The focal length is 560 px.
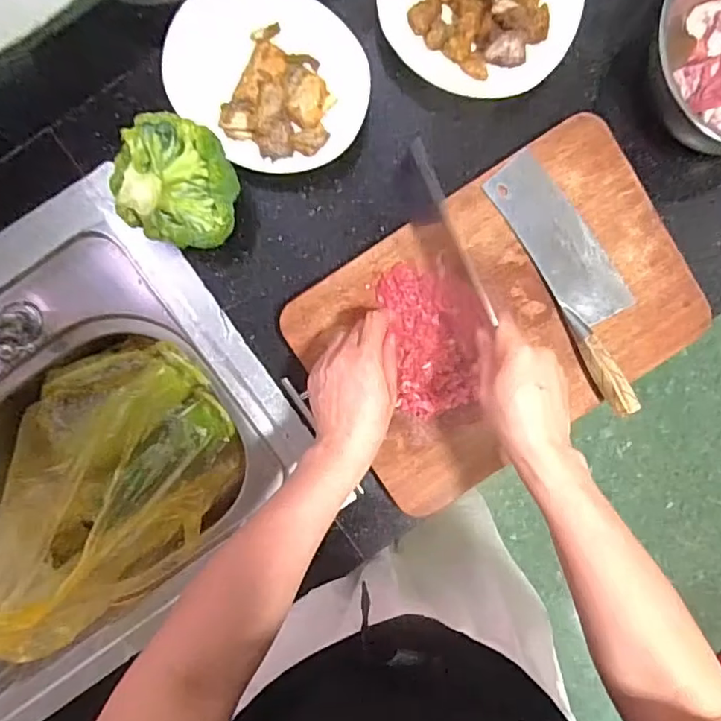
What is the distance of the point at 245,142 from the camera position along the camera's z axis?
0.61 metres

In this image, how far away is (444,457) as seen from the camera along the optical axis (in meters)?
0.59

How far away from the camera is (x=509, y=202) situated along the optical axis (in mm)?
582

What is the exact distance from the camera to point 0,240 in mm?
624

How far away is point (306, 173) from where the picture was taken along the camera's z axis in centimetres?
61.4

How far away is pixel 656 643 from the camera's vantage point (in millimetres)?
353

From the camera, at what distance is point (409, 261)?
0.59 meters

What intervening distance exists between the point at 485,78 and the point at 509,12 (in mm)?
58

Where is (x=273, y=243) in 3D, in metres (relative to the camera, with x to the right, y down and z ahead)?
(-0.088, -0.119, 0.619)

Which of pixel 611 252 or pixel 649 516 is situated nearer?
pixel 611 252

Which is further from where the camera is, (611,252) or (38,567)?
(611,252)

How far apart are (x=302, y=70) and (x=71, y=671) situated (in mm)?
676

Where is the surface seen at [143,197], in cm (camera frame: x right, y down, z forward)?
(-18.8, -13.9, 53.1)

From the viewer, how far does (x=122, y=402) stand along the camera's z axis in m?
0.59

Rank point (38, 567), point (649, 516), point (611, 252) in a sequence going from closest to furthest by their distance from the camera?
point (38, 567) < point (611, 252) < point (649, 516)

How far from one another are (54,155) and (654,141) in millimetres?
628

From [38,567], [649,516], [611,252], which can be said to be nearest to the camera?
[38,567]

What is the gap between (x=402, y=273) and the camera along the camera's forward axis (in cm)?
58.4

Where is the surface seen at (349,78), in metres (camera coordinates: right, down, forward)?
(-0.008, -0.276, 0.600)

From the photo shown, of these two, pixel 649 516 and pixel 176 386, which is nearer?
pixel 176 386

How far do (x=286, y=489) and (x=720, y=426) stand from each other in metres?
1.30

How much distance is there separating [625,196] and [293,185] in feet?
1.13

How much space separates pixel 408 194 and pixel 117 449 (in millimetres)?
404
